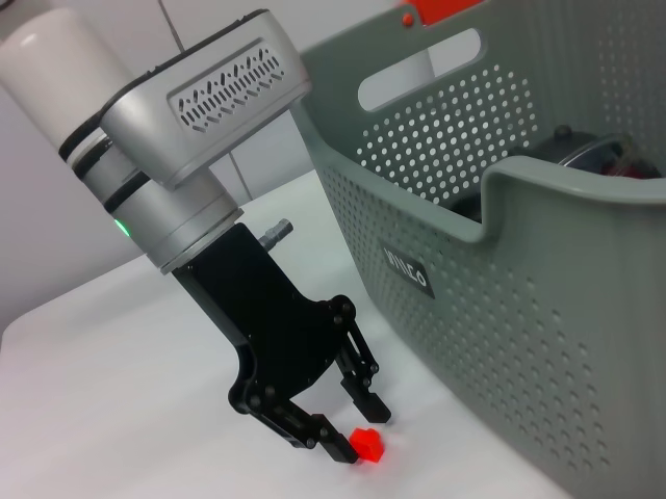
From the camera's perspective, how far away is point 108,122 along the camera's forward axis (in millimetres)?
267

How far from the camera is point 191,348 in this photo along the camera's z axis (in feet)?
1.760

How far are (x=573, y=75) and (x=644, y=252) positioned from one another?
0.378 metres

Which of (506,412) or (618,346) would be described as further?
(506,412)

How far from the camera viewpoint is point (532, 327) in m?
0.245

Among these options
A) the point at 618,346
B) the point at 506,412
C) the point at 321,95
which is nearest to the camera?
the point at 618,346

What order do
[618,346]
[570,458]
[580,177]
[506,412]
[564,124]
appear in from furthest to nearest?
[564,124] > [506,412] > [570,458] > [618,346] > [580,177]

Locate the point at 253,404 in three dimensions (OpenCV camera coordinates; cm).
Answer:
(-4.2, 7.6, 31.2)

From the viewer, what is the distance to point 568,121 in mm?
528

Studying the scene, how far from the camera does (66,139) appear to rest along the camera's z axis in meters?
0.289

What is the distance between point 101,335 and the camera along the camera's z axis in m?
0.613

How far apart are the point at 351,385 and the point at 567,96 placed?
1.017ft

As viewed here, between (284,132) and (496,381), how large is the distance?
0.520 metres

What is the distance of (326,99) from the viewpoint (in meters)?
0.457

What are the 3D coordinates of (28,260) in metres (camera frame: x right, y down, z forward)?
(-0.351, 0.009, 0.718)

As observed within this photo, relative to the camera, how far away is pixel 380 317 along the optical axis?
1.575 feet

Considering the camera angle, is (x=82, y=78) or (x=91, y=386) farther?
(x=91, y=386)

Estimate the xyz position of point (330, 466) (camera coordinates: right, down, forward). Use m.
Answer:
(-0.005, 0.128, 0.378)

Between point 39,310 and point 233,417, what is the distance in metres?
0.375

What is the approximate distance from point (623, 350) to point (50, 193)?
646 millimetres

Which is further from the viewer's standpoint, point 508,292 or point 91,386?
point 91,386

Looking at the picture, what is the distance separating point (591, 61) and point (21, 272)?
62.5cm

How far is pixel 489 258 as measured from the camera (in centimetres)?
24.2
